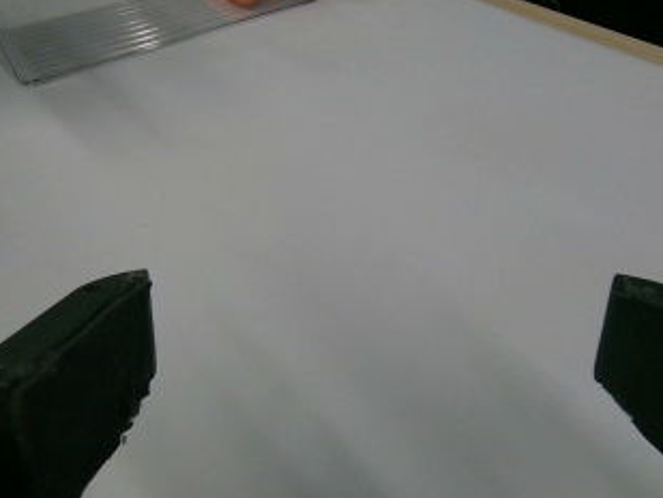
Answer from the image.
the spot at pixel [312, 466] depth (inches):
5.9
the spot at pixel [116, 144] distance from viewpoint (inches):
10.5
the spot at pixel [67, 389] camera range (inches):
2.5
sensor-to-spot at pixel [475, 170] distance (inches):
10.0
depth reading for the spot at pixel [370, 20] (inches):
15.3
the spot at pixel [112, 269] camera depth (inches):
8.0
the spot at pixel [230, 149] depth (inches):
10.4
